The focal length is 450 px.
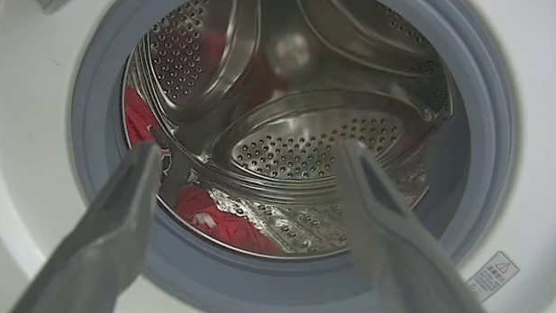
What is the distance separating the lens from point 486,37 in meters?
0.305

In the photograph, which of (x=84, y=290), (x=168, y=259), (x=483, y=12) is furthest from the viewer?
(x=168, y=259)

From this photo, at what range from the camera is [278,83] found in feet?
2.400

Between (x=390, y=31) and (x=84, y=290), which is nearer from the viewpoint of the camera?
(x=84, y=290)

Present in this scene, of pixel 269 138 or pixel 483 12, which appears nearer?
pixel 483 12

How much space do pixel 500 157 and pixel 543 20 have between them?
0.329 feet

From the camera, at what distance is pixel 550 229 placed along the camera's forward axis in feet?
1.185

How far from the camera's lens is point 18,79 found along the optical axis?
34.2cm

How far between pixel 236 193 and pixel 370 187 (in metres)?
0.701

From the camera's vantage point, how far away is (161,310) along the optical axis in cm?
43.6

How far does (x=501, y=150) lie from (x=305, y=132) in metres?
0.452

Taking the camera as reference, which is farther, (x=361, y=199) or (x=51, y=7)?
(x=51, y=7)

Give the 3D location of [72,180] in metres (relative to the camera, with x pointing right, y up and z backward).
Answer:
(-0.179, -0.022, -0.382)

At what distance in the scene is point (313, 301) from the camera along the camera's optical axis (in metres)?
0.422

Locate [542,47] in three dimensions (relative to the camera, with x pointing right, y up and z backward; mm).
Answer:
(177, 73, -301)

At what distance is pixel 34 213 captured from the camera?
0.398 m

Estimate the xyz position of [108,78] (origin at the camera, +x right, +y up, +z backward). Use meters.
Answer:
(-0.132, 0.060, -0.337)

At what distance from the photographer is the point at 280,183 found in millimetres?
812

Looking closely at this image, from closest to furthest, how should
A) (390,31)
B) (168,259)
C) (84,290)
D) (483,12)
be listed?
1. (84,290)
2. (483,12)
3. (168,259)
4. (390,31)

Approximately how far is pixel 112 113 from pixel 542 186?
0.343m

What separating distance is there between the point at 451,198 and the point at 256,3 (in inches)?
17.16

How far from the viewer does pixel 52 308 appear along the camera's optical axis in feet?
0.222

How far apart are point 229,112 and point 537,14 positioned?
535mm
